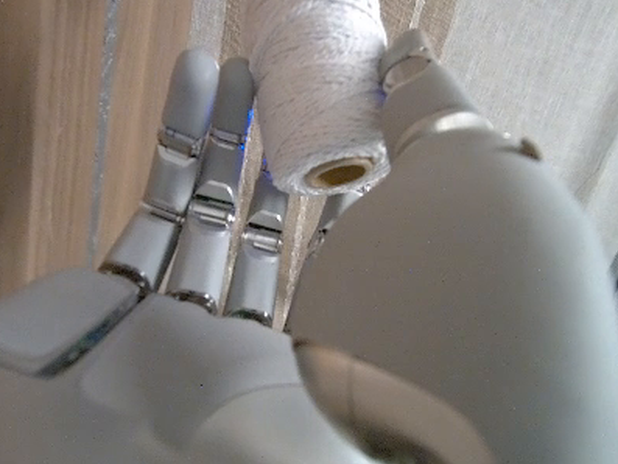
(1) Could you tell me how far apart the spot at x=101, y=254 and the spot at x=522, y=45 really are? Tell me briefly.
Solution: Straight line: 61.4 centimeters.
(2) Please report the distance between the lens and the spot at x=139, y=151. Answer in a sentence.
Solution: I'd estimate 35.4 centimeters.
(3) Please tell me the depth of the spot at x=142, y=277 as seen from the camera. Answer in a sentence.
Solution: It's roughly 8.7 centimeters from the lens.
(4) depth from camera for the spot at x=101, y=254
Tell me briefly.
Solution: Roughly 30.9 centimeters from the viewpoint.
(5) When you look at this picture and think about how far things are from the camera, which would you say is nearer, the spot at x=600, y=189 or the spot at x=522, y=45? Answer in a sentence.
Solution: That would be the spot at x=522, y=45.
